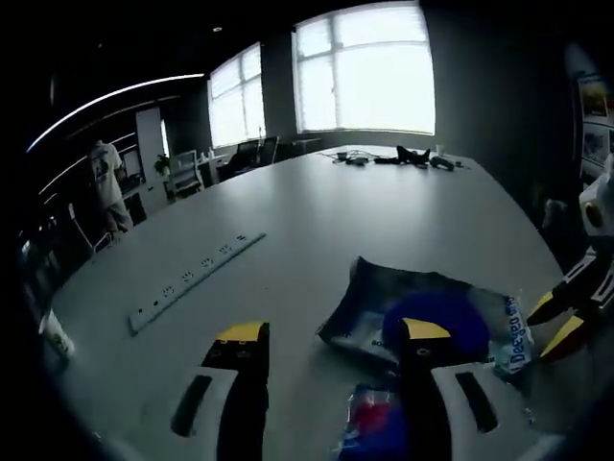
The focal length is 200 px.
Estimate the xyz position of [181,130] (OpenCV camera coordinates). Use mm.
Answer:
(-3796, -2801, 3720)

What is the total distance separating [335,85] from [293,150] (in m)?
0.992

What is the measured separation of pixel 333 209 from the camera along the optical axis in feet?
1.433

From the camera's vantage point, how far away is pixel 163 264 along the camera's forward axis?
0.291m

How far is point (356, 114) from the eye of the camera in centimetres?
203.5

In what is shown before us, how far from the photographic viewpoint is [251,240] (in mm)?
343

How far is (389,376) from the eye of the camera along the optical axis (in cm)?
13.1

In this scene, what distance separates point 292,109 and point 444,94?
193.4cm

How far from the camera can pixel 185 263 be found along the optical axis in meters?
0.293

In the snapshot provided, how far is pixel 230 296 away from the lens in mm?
229

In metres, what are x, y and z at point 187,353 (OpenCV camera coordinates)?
(-0.148, 0.123, 0.150)

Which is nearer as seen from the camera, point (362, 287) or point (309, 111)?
point (362, 287)

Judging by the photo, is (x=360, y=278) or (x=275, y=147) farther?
(x=275, y=147)

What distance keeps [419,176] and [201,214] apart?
740 mm

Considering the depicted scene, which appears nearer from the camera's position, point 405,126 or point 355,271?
point 355,271

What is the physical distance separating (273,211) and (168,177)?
279.1cm

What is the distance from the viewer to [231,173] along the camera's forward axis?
7.291 ft
